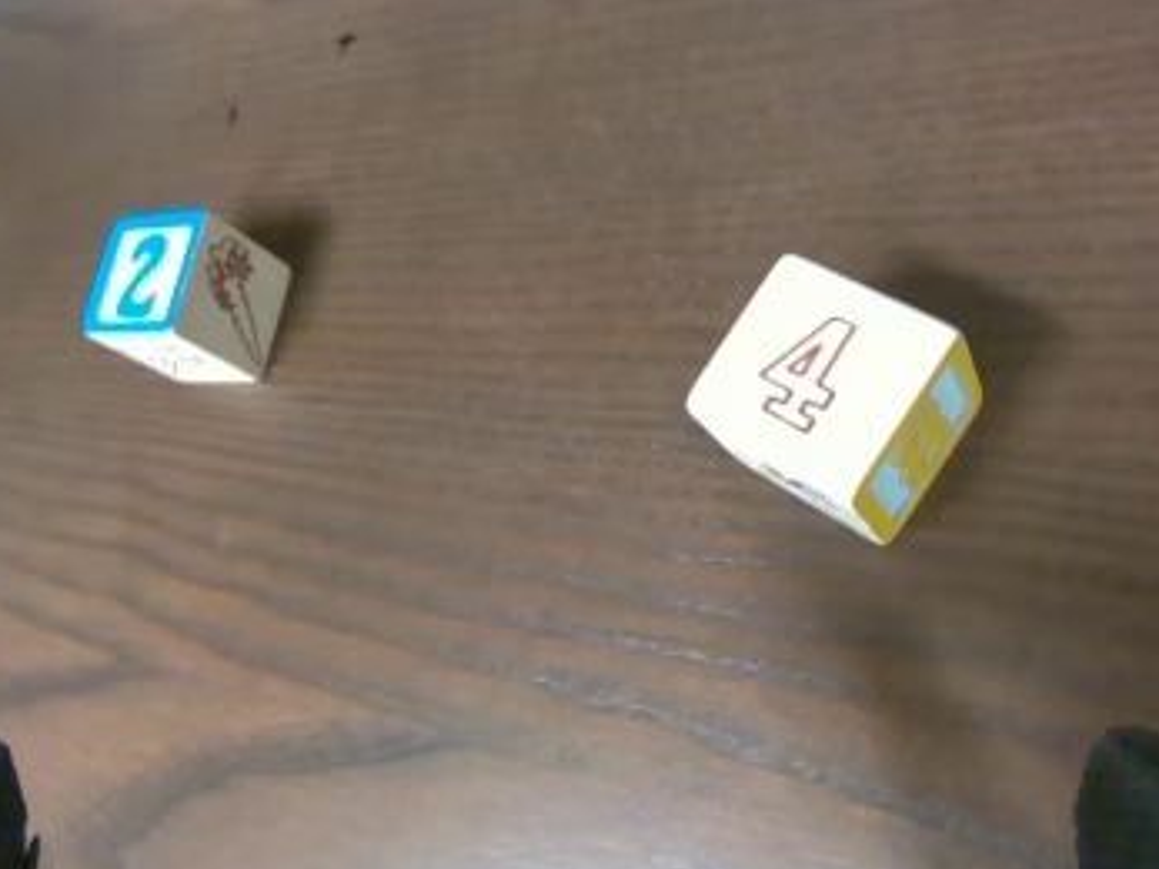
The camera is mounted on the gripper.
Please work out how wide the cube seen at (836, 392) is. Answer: 3.8 centimetres
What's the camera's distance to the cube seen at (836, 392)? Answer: 15.7 centimetres
